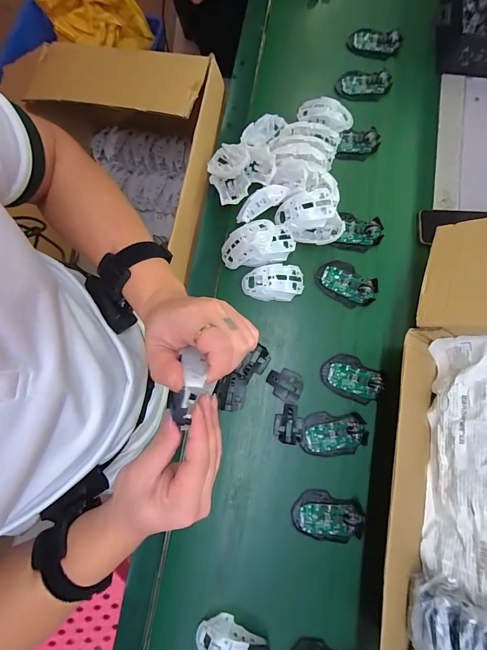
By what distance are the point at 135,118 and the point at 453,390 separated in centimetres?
97.2

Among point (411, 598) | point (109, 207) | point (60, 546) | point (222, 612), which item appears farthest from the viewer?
point (222, 612)

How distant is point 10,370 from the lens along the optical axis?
228mm

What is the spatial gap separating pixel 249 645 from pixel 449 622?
0.945ft

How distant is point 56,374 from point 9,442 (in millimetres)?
57

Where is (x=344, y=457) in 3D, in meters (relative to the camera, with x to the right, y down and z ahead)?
(0.175, 0.229, 0.557)

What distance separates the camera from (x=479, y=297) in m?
0.428

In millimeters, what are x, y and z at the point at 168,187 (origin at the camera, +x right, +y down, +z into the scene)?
(-198, -361, 848)

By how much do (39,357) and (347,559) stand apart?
564 millimetres

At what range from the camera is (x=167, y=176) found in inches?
33.85

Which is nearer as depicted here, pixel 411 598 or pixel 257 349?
pixel 411 598

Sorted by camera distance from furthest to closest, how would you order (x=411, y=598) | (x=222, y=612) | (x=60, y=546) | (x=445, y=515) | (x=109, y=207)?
(x=222, y=612) > (x=445, y=515) > (x=411, y=598) > (x=109, y=207) > (x=60, y=546)

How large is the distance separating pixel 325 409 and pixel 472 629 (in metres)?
0.309

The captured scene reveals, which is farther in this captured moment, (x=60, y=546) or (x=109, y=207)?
(x=109, y=207)

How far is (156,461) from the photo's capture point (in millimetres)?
278

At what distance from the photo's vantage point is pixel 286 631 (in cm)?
51.4

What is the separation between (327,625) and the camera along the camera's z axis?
20.53 inches

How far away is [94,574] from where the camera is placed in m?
0.290

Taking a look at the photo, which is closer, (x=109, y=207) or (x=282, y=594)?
(x=109, y=207)

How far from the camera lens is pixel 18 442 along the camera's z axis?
235 mm

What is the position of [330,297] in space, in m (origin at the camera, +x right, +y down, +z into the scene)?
(0.165, -0.051, 0.614)

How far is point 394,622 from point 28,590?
0.440m

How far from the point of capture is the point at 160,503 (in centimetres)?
26.4
